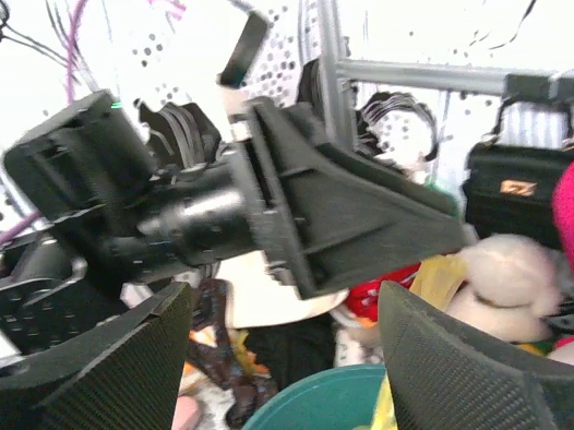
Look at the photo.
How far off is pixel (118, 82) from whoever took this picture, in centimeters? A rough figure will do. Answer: That's 67 centimeters.
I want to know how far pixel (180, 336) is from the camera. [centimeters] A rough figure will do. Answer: I'd say 13 centimeters.
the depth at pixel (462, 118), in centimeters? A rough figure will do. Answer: Roughly 73 centimeters.
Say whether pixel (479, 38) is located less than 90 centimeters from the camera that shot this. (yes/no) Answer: Yes
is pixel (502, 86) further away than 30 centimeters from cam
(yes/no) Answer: Yes
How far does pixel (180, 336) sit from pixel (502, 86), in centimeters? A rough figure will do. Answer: It's about 64 centimeters.
